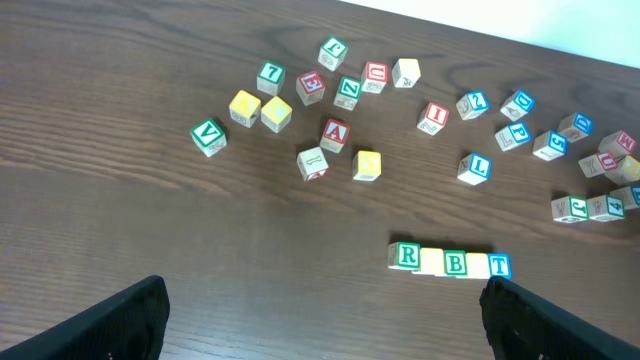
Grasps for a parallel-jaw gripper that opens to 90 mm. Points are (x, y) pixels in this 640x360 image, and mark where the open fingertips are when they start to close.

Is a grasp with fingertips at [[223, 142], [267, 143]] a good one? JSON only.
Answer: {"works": false, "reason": "finger_hits_object"}

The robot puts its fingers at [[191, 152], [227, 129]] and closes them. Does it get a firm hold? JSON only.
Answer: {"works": true}

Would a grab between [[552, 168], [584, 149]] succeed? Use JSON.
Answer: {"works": false, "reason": "slips"}

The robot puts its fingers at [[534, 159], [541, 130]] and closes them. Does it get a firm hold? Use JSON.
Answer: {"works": true}

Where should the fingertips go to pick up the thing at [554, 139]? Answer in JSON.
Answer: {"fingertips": [[542, 165], [545, 130]]}

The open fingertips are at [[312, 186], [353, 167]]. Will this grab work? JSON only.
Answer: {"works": false, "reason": "slips"}

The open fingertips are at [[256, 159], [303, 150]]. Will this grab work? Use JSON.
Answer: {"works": false, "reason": "finger_hits_object"}

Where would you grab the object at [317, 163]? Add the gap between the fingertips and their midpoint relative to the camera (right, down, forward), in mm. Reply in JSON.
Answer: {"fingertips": [[292, 173], [328, 161]], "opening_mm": 51, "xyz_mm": [-15, -17, 425]}

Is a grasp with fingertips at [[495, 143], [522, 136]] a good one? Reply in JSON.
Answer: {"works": true}

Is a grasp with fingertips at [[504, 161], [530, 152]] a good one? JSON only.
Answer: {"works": false, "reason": "misses"}

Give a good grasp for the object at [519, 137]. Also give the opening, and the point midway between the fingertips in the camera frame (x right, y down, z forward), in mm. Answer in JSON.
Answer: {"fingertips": [[501, 126], [515, 152]], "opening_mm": 45, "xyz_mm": [285, -63, 494]}

